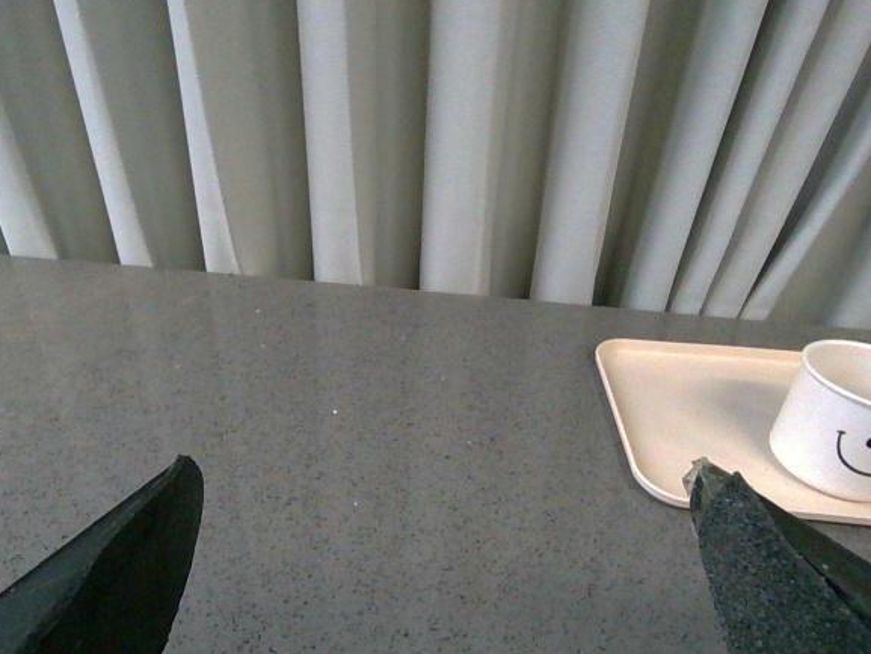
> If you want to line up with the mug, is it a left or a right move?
right
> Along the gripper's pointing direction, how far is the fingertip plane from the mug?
approx. 248mm
